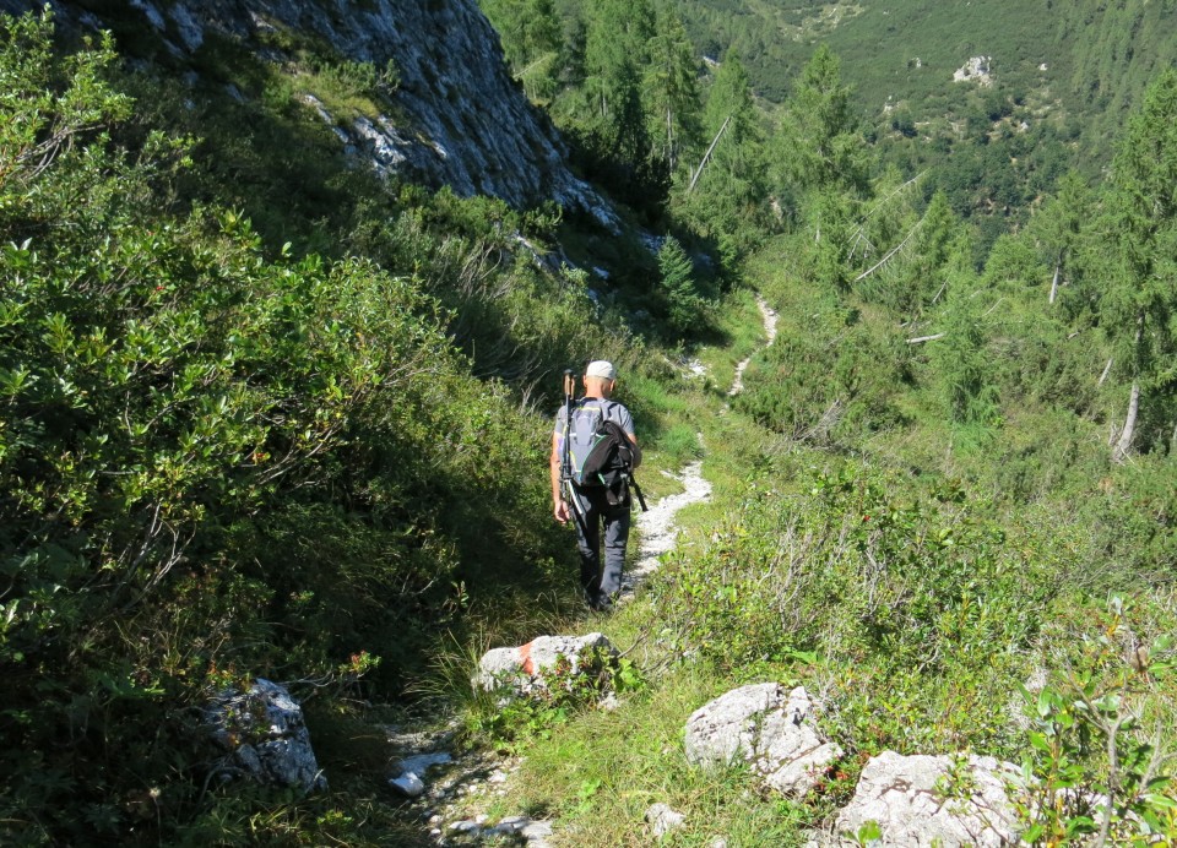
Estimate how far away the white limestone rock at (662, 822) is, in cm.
271.3
